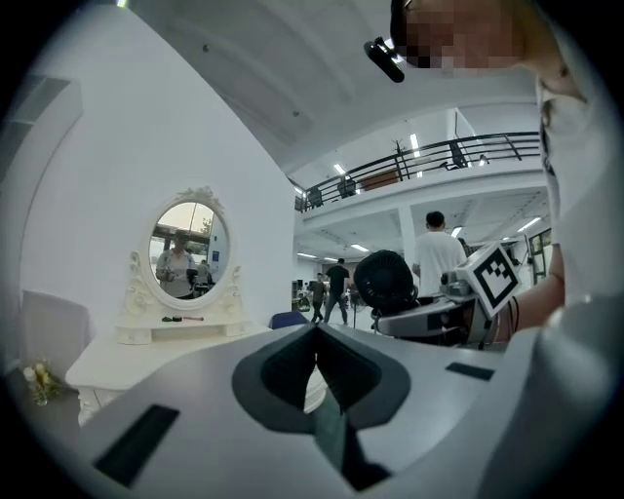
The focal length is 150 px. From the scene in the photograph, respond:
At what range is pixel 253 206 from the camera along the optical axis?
102.6 centimetres

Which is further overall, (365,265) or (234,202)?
(234,202)

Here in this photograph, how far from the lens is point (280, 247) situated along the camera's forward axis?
1216 millimetres

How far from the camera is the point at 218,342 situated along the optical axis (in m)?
0.585

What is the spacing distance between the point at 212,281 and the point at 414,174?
3659mm

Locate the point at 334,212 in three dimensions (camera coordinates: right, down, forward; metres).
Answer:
(0.484, -0.783, 3.099)

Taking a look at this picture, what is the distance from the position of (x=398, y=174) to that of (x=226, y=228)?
308.6 cm

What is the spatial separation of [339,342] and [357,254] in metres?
5.776

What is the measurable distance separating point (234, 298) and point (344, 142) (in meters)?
4.636

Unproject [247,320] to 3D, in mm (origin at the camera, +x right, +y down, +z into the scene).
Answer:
(-374, 408, 757)

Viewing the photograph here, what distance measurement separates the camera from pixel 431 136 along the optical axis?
289.1cm

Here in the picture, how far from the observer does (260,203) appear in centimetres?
108.0

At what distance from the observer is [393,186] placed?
2.299 meters

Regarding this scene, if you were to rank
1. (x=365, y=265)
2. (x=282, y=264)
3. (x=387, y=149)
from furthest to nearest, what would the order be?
(x=387, y=149) → (x=282, y=264) → (x=365, y=265)

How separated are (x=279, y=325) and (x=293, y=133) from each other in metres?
4.571

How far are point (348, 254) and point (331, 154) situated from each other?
3.636 m

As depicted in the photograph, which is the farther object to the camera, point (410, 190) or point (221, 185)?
point (410, 190)

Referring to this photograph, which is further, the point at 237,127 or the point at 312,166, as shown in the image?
the point at 312,166

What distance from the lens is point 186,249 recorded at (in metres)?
0.684

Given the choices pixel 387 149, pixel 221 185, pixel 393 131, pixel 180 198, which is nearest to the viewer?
pixel 180 198

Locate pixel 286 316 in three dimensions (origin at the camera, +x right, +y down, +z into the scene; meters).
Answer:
(-0.214, 0.548, 1.129)

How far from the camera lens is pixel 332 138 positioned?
358.7cm

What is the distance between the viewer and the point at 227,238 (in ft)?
2.838
